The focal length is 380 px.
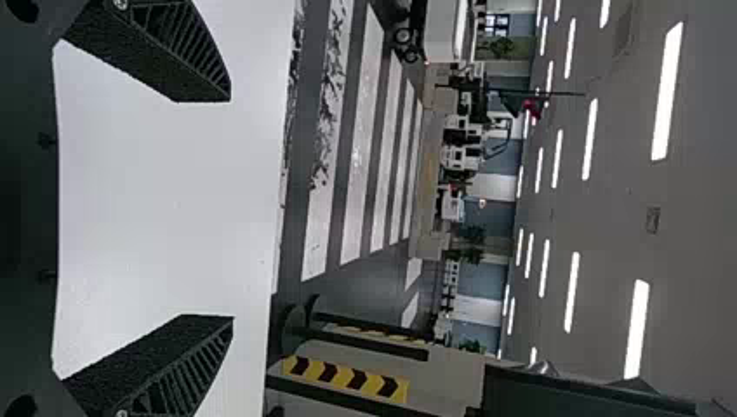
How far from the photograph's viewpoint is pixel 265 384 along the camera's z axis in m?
1.549

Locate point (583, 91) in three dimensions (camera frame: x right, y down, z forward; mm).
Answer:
(3656, -2030, 6570)

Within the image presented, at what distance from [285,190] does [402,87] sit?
3.026 meters

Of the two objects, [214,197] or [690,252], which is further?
[690,252]

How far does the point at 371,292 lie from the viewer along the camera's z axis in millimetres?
4374

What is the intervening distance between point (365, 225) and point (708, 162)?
2.828m

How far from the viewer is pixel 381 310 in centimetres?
504.7

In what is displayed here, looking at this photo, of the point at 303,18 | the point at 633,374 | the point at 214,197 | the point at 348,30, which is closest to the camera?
the point at 214,197

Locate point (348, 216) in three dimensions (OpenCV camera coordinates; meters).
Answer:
(-0.225, 0.082, 3.285)

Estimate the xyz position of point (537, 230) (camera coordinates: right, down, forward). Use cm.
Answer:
(400.9, 57.4, 923.5)

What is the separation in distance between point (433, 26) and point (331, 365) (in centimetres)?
346.0

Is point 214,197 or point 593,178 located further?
point 593,178

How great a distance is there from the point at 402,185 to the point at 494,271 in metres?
9.156

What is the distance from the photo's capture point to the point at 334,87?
2691 mm

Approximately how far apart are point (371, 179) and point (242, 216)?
3327 millimetres

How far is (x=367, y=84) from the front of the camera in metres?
3.380

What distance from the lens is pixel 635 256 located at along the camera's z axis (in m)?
3.811

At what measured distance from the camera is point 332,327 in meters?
3.055

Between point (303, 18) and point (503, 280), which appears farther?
point (503, 280)

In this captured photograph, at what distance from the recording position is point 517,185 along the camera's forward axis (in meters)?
13.140

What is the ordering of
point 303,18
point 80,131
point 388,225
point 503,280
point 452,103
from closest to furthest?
1. point 80,131
2. point 303,18
3. point 388,225
4. point 452,103
5. point 503,280

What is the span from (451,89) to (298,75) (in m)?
4.850

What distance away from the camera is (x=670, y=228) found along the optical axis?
3.197 meters
